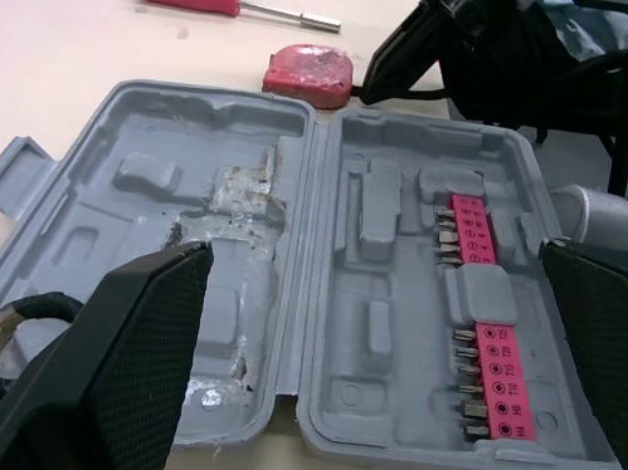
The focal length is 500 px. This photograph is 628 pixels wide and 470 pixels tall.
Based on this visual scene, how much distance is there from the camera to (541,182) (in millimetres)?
254

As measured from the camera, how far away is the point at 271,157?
0.882ft

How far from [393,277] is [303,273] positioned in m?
0.044

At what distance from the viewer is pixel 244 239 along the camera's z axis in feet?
0.753

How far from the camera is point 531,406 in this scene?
186 mm

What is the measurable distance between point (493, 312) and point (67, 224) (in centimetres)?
19.2

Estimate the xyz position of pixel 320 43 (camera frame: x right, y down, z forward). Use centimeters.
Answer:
(0.5, -15.1, 38.2)

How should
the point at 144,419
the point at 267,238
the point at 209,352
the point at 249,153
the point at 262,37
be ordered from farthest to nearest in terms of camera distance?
the point at 262,37
the point at 249,153
the point at 267,238
the point at 209,352
the point at 144,419

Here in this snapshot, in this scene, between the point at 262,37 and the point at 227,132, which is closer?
the point at 227,132

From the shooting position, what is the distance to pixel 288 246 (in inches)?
8.64

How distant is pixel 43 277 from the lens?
0.212 m

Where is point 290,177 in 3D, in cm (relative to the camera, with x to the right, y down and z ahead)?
(-1.2, -2.9, 25.1)

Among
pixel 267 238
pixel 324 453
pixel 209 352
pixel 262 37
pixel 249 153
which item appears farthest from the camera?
pixel 262 37

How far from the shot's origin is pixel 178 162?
0.262 metres

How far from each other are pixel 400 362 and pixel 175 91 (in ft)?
0.659

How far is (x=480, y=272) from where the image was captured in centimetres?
21.5

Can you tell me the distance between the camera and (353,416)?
174mm

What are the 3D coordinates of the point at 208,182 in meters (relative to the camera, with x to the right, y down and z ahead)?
(-0.053, -0.027, 0.253)

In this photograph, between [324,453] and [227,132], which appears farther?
[227,132]

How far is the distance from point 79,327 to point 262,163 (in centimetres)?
20.5

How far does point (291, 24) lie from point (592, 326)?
1.234 ft

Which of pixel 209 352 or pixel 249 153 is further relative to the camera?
pixel 249 153

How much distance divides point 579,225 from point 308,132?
0.551 feet
